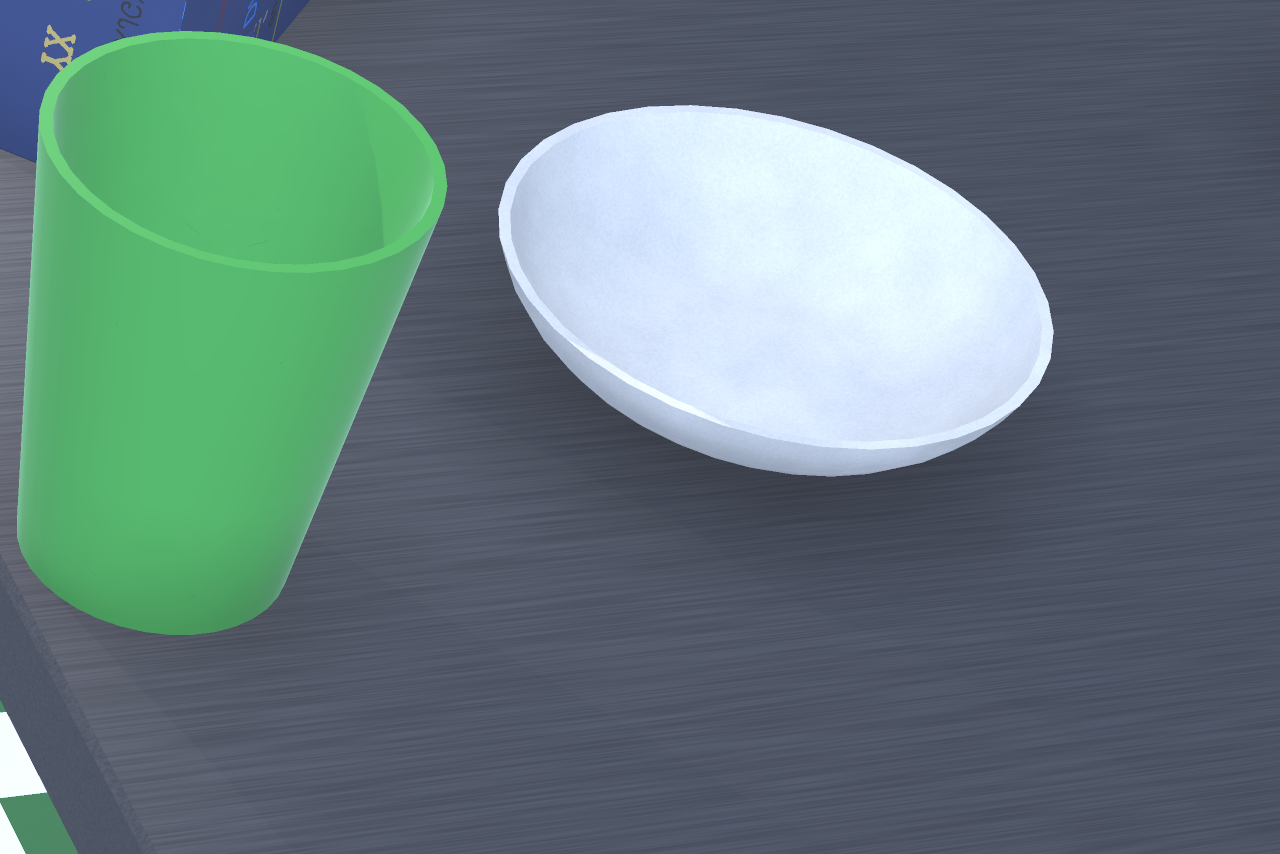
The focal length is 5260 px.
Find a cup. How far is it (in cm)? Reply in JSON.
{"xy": [192, 348], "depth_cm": 114.1}
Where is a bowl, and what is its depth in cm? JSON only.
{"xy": [772, 289], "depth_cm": 136.5}
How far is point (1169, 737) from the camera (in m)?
1.260
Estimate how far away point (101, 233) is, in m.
1.132
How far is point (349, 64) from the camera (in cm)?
141.0
